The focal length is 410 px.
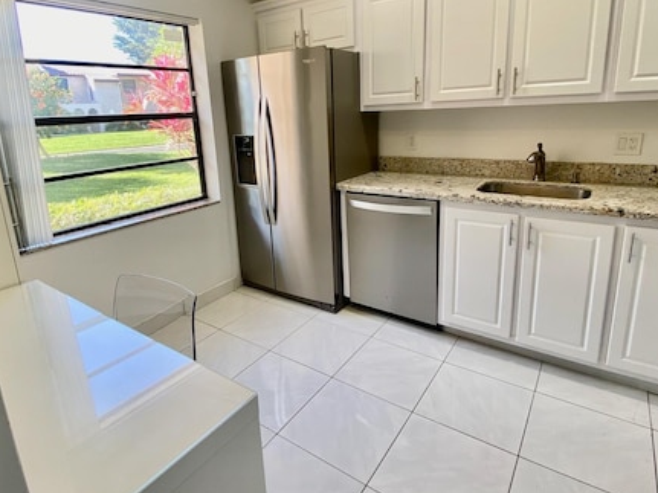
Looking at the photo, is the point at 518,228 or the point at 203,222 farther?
the point at 203,222

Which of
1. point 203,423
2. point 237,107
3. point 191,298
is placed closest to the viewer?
point 203,423

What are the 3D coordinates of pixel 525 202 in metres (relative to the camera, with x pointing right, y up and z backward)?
(0.99, 0.24, -2.10)

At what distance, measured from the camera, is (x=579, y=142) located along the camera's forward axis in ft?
7.90

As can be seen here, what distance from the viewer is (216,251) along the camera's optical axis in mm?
3121

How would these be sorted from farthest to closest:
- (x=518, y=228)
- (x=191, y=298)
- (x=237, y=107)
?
(x=237, y=107), (x=518, y=228), (x=191, y=298)

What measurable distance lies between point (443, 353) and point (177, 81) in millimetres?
2456

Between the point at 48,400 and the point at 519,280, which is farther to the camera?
the point at 519,280

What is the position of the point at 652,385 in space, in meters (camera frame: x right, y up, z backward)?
(1.56, -0.66, -2.14)

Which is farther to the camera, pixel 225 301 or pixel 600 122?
pixel 225 301

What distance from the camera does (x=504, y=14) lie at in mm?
2126

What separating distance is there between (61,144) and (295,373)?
1804mm

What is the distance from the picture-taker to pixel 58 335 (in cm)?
129

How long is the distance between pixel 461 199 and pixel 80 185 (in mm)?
2168

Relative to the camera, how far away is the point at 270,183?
285 centimetres

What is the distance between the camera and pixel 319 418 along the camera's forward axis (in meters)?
2.03

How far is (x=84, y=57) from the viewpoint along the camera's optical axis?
2210 millimetres

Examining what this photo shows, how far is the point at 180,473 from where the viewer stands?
83 centimetres

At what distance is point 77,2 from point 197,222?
4.91 feet

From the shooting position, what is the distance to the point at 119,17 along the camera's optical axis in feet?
7.62

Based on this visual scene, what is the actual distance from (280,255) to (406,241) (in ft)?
3.22

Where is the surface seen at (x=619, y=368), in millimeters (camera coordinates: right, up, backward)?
(1404, -577, -2130)

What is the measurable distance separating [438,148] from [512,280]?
107 cm
